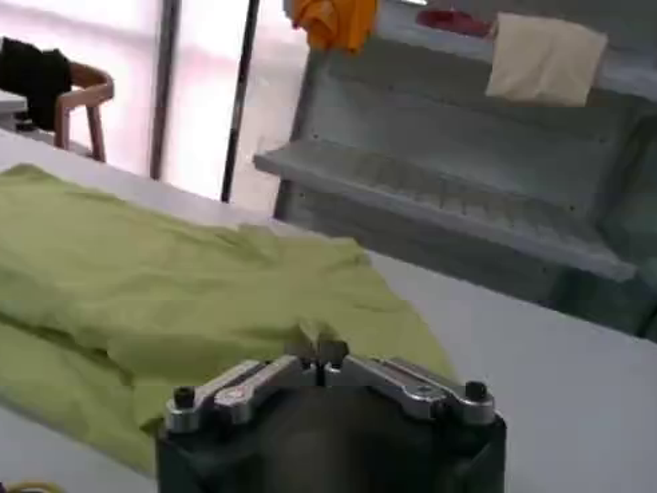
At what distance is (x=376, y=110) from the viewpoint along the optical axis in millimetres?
1371

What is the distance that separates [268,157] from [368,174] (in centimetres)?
26.9

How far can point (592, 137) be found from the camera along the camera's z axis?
1.243 meters

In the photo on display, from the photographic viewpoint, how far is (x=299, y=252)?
1.618 feet

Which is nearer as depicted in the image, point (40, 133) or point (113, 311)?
point (113, 311)

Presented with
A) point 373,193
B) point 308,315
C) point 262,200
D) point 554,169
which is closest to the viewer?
point 308,315

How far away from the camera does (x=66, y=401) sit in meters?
0.237

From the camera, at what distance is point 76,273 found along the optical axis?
353 millimetres

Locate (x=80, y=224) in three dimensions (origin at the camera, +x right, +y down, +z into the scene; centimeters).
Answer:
(-25.1, -2.2, 43.5)

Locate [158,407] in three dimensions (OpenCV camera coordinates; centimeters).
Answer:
(-9.9, 9.3, 25.0)

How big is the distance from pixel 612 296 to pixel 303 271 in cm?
122.8

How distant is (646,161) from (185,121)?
1.587m

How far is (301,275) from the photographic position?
44.7 centimetres

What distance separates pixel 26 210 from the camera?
1.422ft

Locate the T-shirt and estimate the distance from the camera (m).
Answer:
[114,283], 0.354 m

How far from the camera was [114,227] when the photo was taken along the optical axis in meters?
0.446

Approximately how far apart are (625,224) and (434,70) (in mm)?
672

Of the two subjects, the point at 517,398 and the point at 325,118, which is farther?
the point at 325,118
